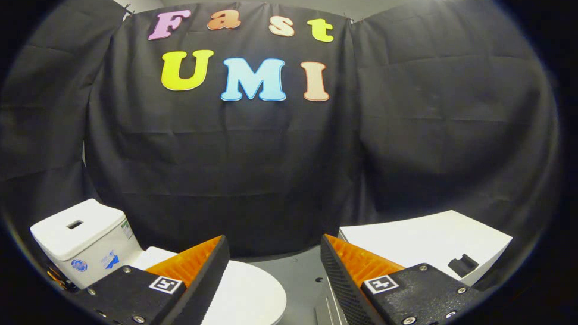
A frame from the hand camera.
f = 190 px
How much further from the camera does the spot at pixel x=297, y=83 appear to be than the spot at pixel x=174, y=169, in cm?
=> The spot at pixel x=297, y=83 sits 14.1 centimeters further back.
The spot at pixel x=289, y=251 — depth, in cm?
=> About 119.7 centimeters.
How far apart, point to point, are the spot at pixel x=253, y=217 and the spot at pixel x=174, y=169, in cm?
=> It comes to 54.5 centimeters.
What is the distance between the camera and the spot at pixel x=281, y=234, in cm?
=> 115.0 centimeters or so.
